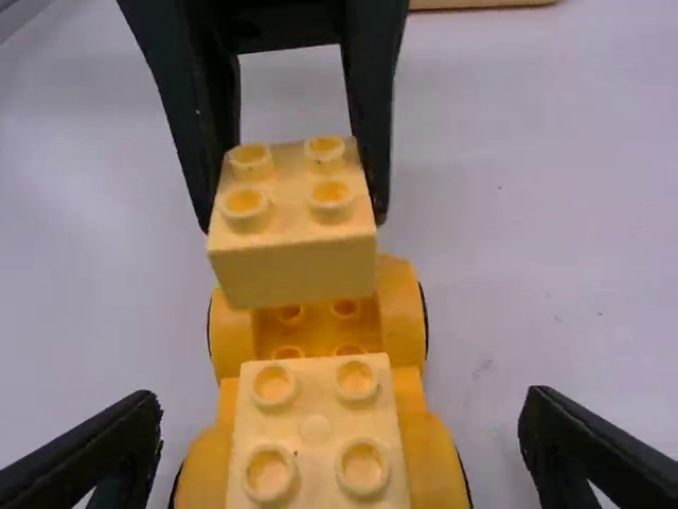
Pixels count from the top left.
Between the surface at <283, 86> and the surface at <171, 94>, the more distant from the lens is the surface at <283, 86>.
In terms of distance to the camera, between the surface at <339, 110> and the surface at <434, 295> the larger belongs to the surface at <339, 110>.
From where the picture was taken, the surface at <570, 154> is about 205 millimetres away.
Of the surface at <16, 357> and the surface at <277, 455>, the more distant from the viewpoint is the surface at <16, 357>.
